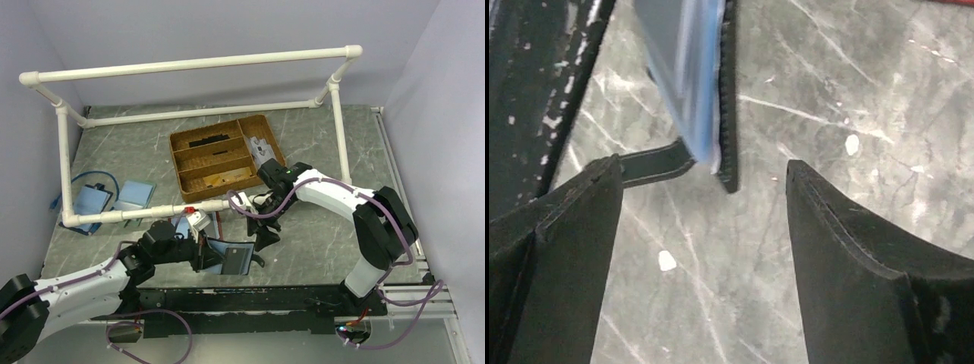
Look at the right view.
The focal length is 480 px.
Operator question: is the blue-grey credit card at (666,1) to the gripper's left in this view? yes
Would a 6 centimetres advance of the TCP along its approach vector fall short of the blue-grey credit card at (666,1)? no
